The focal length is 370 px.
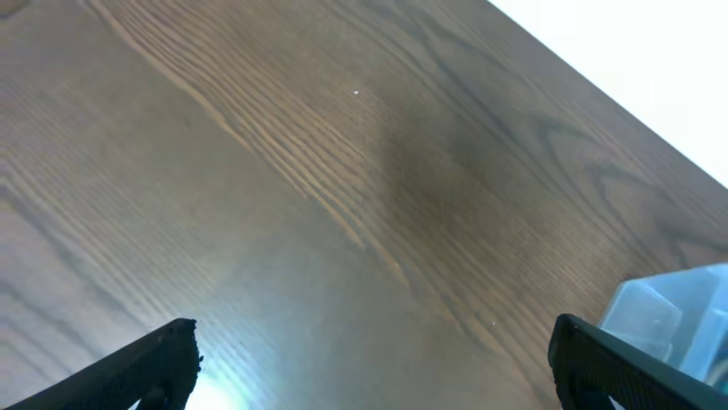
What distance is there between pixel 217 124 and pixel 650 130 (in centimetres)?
52.4

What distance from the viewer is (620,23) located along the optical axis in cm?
39.6

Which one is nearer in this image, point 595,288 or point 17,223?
point 17,223

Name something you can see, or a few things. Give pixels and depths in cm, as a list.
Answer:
- container [671,319]: 39.6 cm

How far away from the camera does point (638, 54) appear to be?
16.01 inches

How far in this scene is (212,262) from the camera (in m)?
0.359

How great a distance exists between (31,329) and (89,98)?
0.229m

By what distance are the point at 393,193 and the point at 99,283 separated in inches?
11.71

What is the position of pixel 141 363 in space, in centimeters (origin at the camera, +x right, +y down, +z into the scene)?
(-4.5, 3.1, 7.3)

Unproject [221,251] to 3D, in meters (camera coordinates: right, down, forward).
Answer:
(-0.143, 0.045, 0.363)

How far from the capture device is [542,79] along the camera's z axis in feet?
1.512

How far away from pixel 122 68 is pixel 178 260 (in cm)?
21.8

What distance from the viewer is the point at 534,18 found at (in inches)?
18.25

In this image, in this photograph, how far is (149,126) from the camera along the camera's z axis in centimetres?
38.2

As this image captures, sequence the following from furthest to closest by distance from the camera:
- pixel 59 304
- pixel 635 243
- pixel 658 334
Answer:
pixel 635 243
pixel 658 334
pixel 59 304

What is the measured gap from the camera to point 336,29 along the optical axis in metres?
0.440

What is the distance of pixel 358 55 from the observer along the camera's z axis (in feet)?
1.430

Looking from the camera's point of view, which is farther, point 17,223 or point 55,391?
point 17,223
